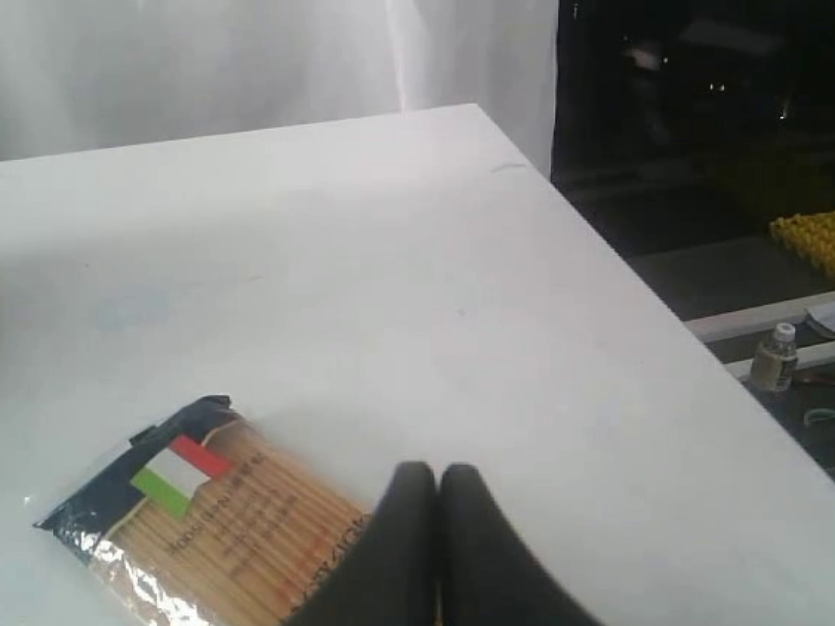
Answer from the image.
How long is the small bottle in reality? Use a full sentence.
=> Measured end to end, the small bottle is approximately 10 centimetres.
Pick the farther one: the long Italian-flag pasta packet or the small bottle. Use a full sentence.
=> In terms of distance to the camera, between the long Italian-flag pasta packet and the small bottle the larger belongs to the small bottle.
